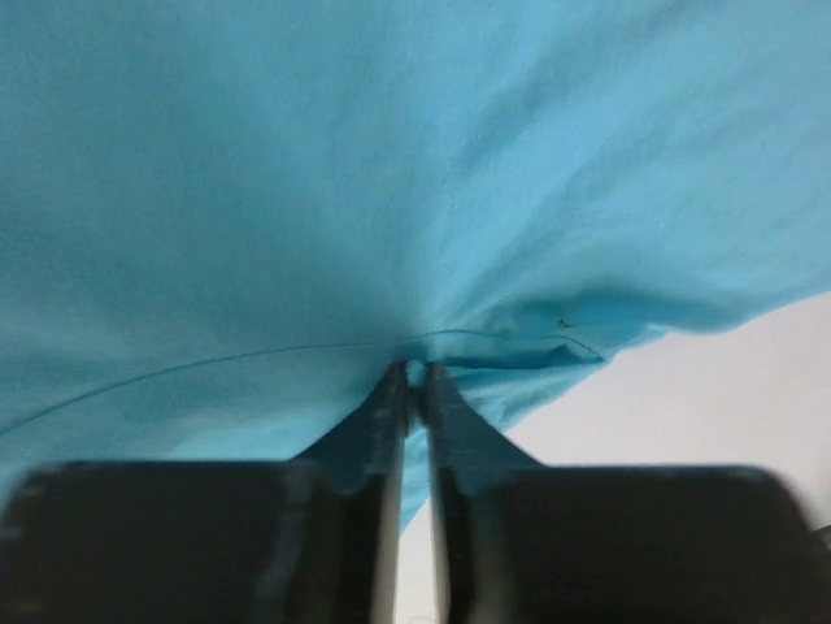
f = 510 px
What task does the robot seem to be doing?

Handling or folding a cloth

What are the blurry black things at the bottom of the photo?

The gripper's fingers

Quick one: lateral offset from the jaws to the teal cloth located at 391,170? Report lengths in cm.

0.5cm left

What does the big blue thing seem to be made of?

It seems to be made of soft, thin fabric.

